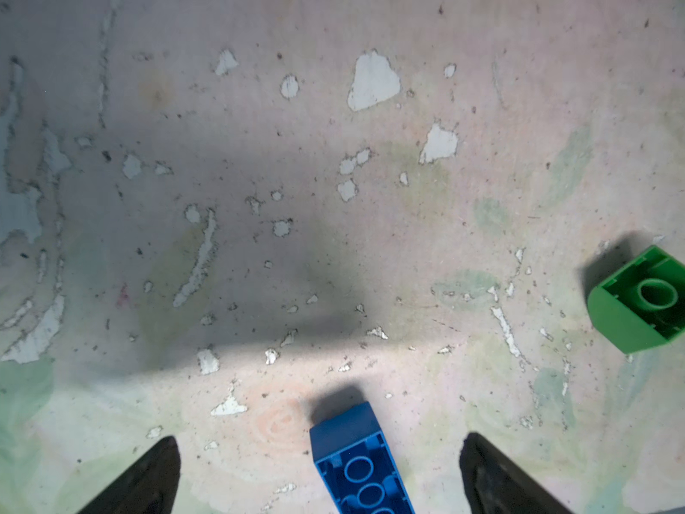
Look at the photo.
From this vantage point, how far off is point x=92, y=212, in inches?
3.8 inches

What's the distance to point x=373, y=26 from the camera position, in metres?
0.108 metres

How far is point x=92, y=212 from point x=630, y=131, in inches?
8.7 inches

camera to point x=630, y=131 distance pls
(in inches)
5.6 inches

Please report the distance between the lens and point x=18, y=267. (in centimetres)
9.4 centimetres

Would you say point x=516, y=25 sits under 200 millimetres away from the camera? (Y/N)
Y

